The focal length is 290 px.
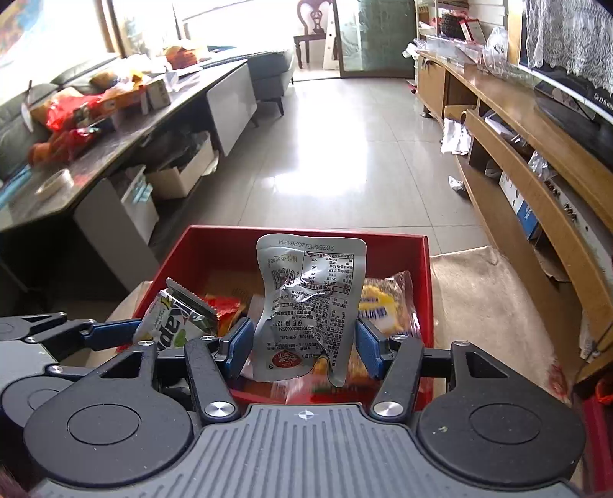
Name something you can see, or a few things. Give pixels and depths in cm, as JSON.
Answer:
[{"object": "red box", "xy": [215, 245], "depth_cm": 34.1}, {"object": "glossy pale tiled floor", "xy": [337, 153], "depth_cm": 110.7}, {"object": "cluttered dark-topped counter", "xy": [95, 153], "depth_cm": 50.2}, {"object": "silver pouch", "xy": [310, 302], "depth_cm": 13.6}]

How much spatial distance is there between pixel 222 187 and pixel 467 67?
3.386ft

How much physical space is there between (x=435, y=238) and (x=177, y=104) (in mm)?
802

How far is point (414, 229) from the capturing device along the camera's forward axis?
0.759 m

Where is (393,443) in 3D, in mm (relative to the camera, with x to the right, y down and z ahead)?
(17, 36, 45)

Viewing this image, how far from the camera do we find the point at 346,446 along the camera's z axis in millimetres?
46

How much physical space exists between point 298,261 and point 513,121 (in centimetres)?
53.8

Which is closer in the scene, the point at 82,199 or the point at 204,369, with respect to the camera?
the point at 204,369

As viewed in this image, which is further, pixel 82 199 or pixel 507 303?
pixel 82 199

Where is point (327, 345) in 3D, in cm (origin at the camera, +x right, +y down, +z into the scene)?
(1.0, 4.1, 13.2)

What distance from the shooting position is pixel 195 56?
1.312 m

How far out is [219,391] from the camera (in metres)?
0.064

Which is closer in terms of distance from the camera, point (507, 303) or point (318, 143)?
point (507, 303)

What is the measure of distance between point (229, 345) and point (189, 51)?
1.852 meters

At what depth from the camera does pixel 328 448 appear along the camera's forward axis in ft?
0.149

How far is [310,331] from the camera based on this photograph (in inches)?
5.25

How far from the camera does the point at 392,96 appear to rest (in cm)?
162.0

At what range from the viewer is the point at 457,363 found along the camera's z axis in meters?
0.073
